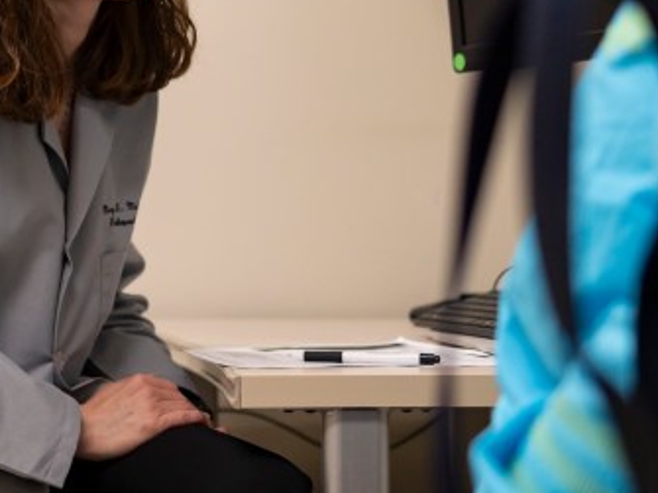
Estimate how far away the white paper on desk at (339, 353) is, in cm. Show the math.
Opposite edges: (195, 357), (488, 353)
True span ≈ 33.2 cm
Span in pixels = √((488 - 195)² + (357 - 353)²) = 293 px
Focal length ≈ 1590 px
Distance = focal length × true span / span in pixels = 1590 × 33.2 / 293 = 180.2 cm
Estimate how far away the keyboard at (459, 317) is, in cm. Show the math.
Opposite edges: (410, 310), (497, 320)
True span ≈ 11.0 cm
Span in pixels = √((497 - 410)² + (320 - 310)²) = 88 px
Distance = focal length × true span / span in pixels = 1590 × 11.0 / 88 = 198.8 cm
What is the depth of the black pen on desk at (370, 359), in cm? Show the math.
Opposite edges: (301, 358), (440, 358)
True span ≈ 15.2 cm
Span in pixels = 440 - 301 = 139 px
Distance = focal length × true span / span in pixels = 1590 × 15.2 / 139 = 173.9 cm
